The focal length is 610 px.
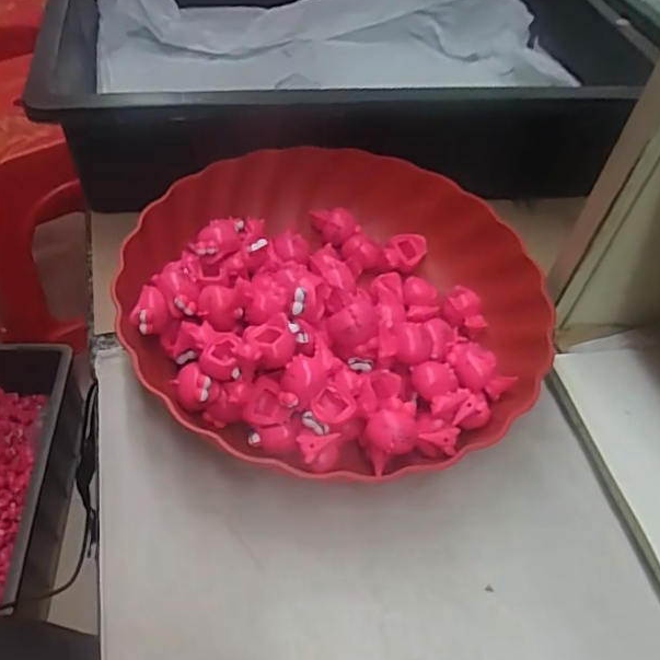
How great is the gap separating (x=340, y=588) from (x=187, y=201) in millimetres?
256

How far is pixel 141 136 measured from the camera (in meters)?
0.399

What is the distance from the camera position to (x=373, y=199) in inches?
17.13

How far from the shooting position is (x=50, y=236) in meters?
1.446

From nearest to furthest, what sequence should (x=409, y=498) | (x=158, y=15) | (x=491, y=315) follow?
(x=409, y=498) → (x=491, y=315) → (x=158, y=15)

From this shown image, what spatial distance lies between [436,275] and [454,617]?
9.14 inches

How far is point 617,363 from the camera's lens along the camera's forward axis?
389 mm

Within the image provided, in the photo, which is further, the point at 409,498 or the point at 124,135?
the point at 124,135

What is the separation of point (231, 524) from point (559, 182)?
37.1cm

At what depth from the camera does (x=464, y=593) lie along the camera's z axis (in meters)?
0.291

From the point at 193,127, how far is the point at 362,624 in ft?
1.025

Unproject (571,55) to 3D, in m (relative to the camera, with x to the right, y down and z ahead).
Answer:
(0.222, -0.252, 0.609)

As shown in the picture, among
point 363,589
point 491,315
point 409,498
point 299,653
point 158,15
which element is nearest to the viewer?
point 299,653

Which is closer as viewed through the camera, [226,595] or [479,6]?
[226,595]

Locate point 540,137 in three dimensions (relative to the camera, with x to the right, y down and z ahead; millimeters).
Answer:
(151, -138, 469)

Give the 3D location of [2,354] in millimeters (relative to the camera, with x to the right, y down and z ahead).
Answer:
(-593, 44, 1067)

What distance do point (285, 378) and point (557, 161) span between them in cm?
30.7

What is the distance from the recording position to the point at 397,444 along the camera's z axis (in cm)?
29.8

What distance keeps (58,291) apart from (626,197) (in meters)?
1.450

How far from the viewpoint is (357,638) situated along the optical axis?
10.53 inches

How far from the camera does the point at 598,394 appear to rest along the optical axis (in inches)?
15.35

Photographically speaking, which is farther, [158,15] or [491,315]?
[158,15]

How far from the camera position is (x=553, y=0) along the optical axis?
0.601 metres
